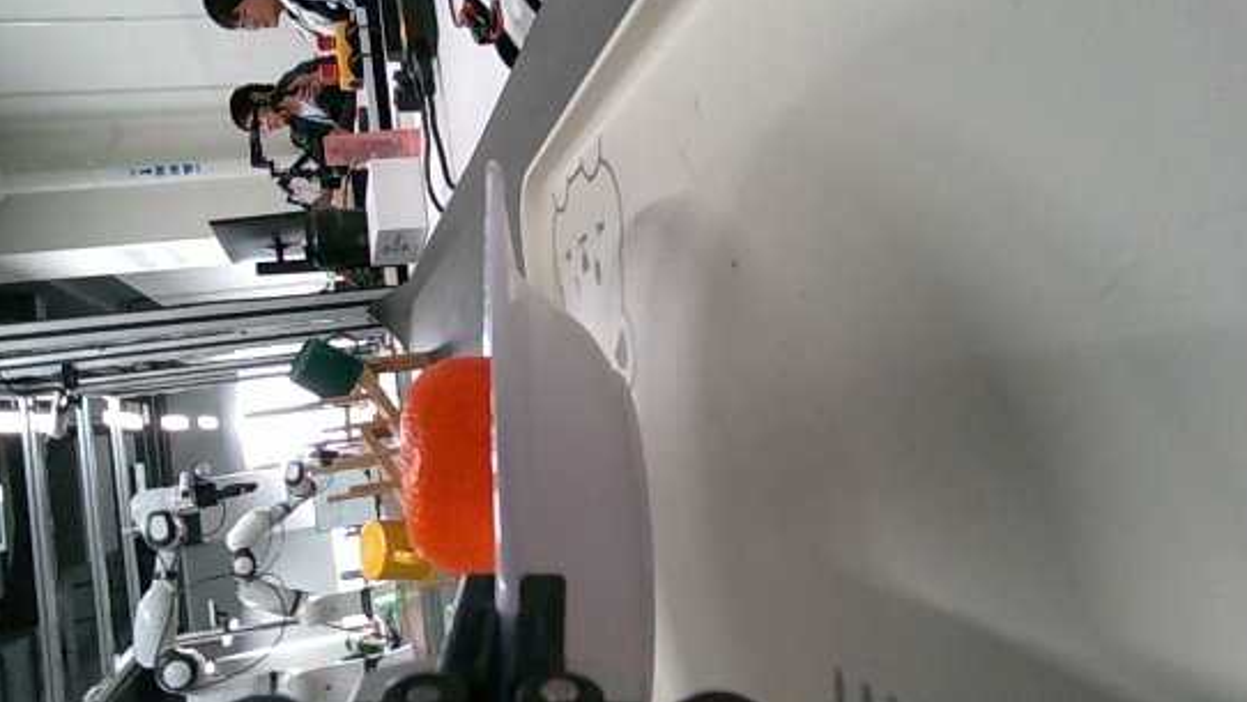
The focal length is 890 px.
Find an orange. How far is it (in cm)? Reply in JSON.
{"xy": [447, 401], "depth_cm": 21.4}
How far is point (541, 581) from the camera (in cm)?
15.2
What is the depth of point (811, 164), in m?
0.20
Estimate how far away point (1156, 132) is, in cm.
11.4
